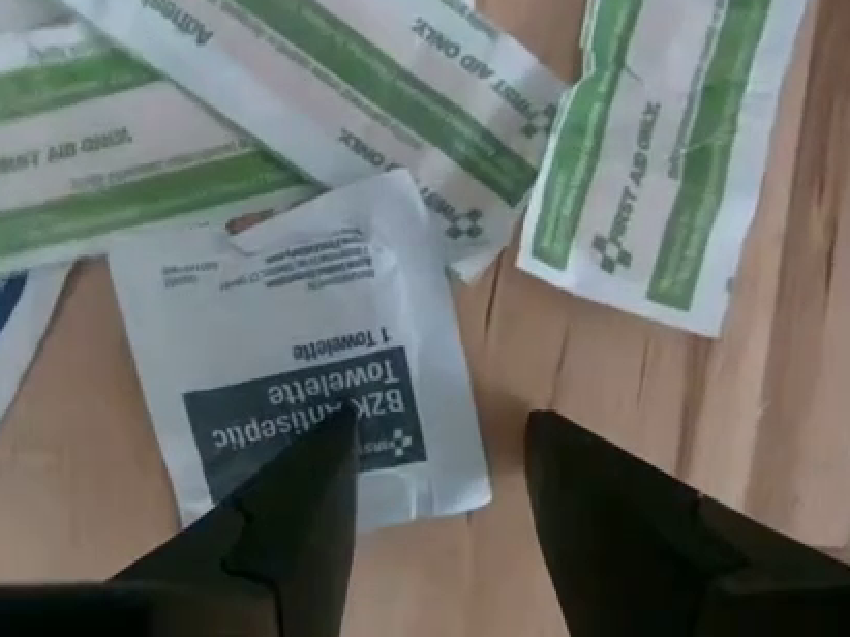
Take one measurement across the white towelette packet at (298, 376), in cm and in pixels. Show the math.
Real span ≈ 4.3 cm
Edge pixels: (151, 416), (458, 333)
Apparent span = √((458 - 151)² + (416 - 333)²) = 318 px
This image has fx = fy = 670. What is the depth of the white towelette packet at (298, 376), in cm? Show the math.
Distance = focal length × real span / apparent span = 670 × 4.3 / 318 = 9.1 cm
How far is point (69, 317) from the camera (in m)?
0.090
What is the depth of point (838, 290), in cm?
9.0
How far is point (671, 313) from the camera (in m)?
0.090
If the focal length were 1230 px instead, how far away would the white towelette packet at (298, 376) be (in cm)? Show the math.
Distance = focal length × real span / apparent span = 1230 × 4.3 / 318 = 16.6 cm
